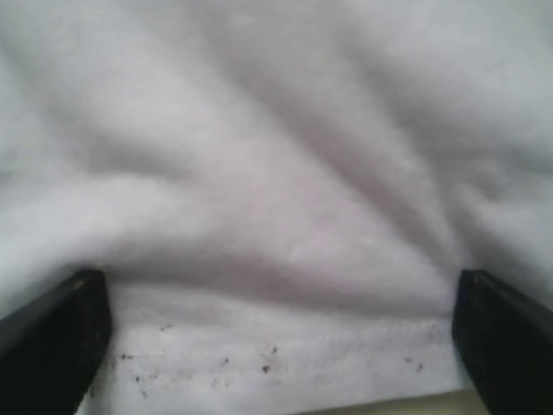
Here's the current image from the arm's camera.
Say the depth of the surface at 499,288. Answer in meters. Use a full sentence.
Relative to the camera, the surface at 499,288 sits at a depth of 0.104 meters.

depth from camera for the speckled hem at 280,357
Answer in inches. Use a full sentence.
The speckled hem at 280,357 appears at a camera distance of 4.7 inches.

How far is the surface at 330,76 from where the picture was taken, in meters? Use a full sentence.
The camera sees the surface at 330,76 at a depth of 0.103 meters.

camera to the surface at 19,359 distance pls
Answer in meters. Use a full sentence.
In this image, the depth of the surface at 19,359 is roughly 0.083 meters.

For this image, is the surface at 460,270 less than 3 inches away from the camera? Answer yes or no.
no

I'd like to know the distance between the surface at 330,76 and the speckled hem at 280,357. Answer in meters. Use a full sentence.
The surface at 330,76 and the speckled hem at 280,357 sit about 0.073 meters from each other.

